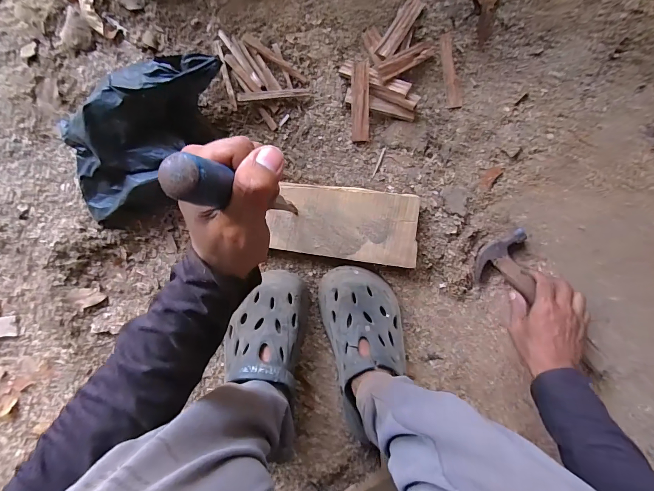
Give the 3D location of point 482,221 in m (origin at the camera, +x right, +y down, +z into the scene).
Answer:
(0.259, -0.040, 0.557)

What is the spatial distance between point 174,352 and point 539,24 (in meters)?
0.718

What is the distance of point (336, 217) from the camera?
512mm

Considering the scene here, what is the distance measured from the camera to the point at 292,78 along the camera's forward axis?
1.759 ft

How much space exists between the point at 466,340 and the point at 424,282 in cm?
12.4

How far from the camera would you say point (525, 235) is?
528 mm

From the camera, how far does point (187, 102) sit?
49.8 cm

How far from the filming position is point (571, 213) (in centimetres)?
54.8

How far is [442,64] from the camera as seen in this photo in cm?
54.1

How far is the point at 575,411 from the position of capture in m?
0.393

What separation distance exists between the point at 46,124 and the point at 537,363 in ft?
2.717

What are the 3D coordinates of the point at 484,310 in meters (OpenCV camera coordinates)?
(0.265, 0.109, 0.563)

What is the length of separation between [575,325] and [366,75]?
469 millimetres

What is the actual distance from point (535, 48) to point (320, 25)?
0.361 meters

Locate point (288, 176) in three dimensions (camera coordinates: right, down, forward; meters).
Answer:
(-0.062, -0.112, 0.544)

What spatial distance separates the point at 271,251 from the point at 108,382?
0.313 m

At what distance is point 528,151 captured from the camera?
55.0 centimetres

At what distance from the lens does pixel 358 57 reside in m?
0.537
